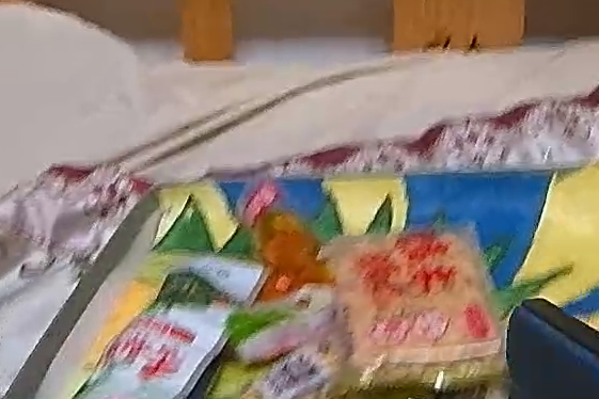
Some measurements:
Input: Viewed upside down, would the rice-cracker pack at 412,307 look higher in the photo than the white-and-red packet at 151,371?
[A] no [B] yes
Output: [A] no
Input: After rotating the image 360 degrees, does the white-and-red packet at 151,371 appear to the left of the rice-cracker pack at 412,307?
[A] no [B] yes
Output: [B] yes
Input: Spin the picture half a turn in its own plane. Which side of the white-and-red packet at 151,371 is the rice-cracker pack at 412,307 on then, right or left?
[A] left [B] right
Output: [A] left
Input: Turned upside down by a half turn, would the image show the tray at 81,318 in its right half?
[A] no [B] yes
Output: [B] yes
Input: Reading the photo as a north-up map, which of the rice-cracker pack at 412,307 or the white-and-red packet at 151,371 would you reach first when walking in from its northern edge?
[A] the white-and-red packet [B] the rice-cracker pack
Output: [B] the rice-cracker pack
